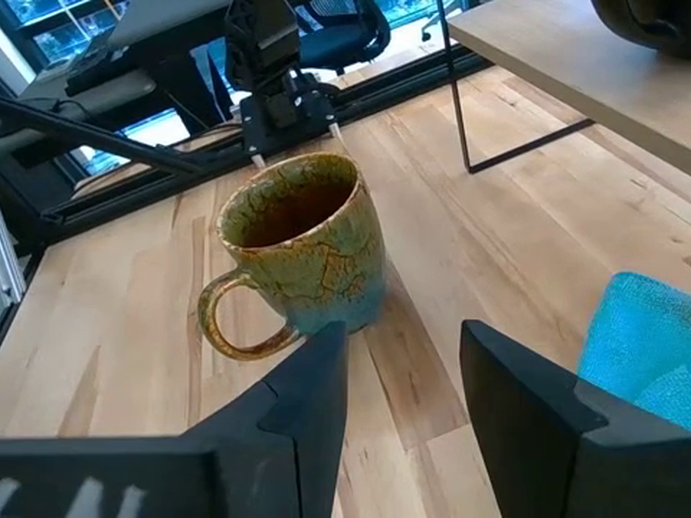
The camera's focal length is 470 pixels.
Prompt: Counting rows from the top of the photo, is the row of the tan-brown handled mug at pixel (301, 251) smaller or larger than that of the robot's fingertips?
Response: The row number is smaller for the tan-brown handled mug at pixel (301, 251).

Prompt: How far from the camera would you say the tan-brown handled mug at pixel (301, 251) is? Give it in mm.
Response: Measured from the camera, the tan-brown handled mug at pixel (301, 251) is 276 mm away.

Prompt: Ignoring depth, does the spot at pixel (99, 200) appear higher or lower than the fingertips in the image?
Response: In the image, the spot at pixel (99, 200) appears higher than the fingertips.

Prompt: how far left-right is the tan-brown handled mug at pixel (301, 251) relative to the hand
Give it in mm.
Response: The lateral shift required before the jaws line up with the tan-brown handled mug at pixel (301, 251) is 49 mm left.

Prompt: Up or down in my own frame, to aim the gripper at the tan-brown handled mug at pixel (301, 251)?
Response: In the gripper frame, the vertical direction toward the tan-brown handled mug at pixel (301, 251) is down.

